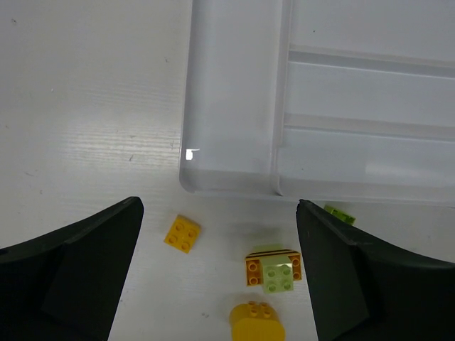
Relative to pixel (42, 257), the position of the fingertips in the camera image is higher.
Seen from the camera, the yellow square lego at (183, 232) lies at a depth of 32 cm.
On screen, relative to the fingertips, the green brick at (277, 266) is lower.
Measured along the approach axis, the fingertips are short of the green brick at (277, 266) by 3 cm.
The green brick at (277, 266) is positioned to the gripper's right.
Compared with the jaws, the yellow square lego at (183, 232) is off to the left.
